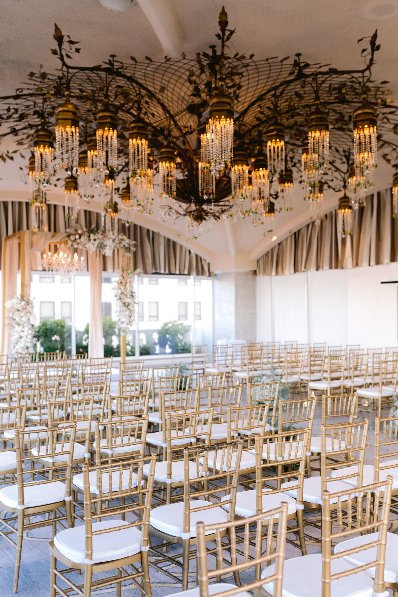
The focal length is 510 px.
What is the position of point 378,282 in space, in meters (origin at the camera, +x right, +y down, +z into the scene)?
(4.59, -0.41, 13.09)

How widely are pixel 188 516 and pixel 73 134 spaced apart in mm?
3918

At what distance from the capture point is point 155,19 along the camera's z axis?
4.66 metres

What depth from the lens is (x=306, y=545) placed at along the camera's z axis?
3695 mm

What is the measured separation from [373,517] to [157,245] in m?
13.1

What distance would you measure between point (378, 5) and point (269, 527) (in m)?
4.91

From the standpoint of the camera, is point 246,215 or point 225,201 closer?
point 225,201

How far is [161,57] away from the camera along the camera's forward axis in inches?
241

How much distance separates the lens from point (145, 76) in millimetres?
6781

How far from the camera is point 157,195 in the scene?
1272 centimetres

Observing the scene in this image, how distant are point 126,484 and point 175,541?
647 mm

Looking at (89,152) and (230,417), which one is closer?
(230,417)

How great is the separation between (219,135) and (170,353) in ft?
41.2

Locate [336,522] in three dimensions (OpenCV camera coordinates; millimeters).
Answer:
(1115, 1826, 4168)

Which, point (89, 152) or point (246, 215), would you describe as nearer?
point (89, 152)

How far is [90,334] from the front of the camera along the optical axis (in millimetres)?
14242

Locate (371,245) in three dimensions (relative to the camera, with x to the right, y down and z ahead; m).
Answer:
(4.42, -1.36, 13.11)

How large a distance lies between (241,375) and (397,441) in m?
6.22

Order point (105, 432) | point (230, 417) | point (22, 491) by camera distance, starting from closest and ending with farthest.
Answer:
point (22, 491) → point (230, 417) → point (105, 432)

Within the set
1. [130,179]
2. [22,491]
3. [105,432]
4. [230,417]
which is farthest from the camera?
[130,179]

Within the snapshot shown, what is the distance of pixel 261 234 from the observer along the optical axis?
15.8 metres

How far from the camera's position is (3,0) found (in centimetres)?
463

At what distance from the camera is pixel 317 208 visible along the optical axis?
34.2 feet
